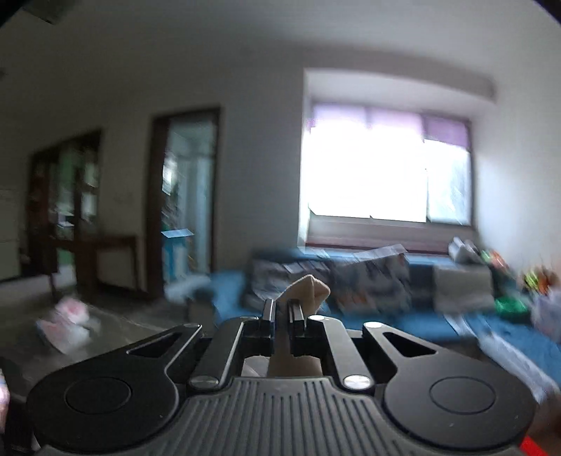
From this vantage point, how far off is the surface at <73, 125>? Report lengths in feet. Roughly 8.5 feet from the viewpoint.
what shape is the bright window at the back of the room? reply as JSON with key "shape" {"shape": "rectangular"}
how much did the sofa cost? can't tell from the photo
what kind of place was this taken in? It's indoors, in what looks like a living room.
